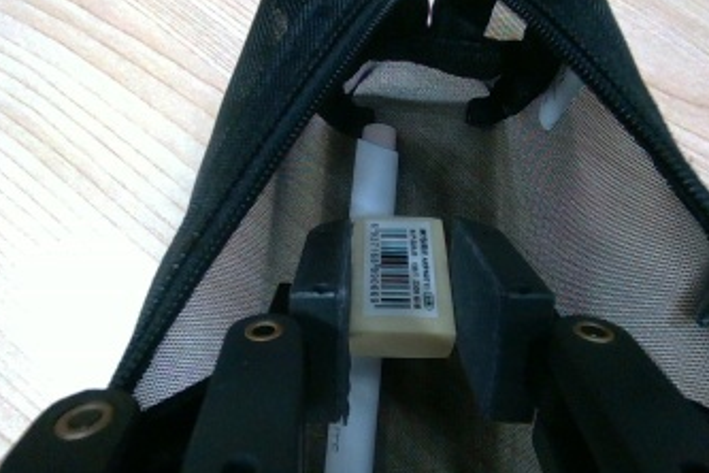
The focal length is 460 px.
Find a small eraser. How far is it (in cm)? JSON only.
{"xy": [401, 307], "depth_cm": 8.8}
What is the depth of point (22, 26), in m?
0.16
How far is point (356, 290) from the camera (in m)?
0.09
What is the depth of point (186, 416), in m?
0.07
